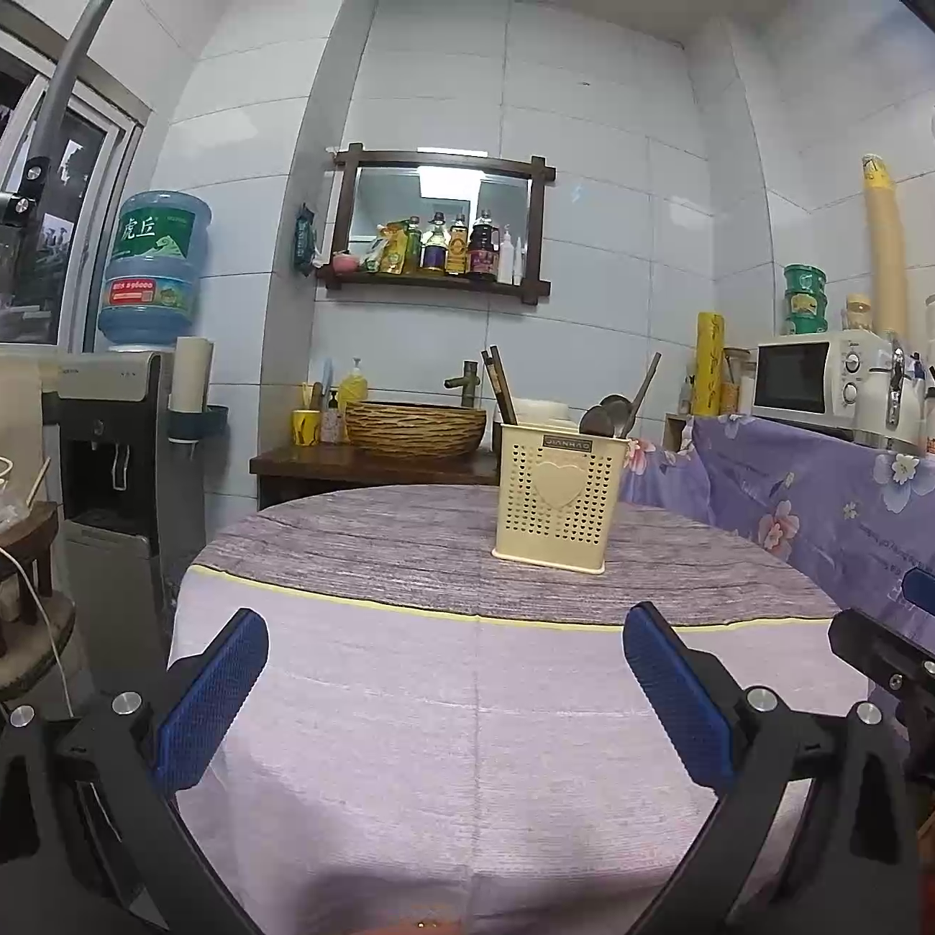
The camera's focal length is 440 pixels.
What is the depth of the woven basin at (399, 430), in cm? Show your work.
Real size ≈ 12.7 cm
Opposite edges: (414, 456), (416, 404)
Size in the image = √((416 − 414)² + (456 − 404)²) = 52 px
Distance from the camera = focal length × real size ÷ size in the image = 440 × 12.7 ÷ 52 = 107.5 cm
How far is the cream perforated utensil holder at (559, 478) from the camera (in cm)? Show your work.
Real size ≈ 12.9 cm
Opposite edges: (499, 491), (614, 507)
Size in the image = √((614 − 499)² + (507 − 491)²) = 116 px
Distance from the camera = focal length × real size ÷ size in the image = 440 × 12.9 ÷ 116 = 48.9 cm
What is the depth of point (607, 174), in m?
1.29
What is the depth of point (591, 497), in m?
0.46
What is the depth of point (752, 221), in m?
1.07
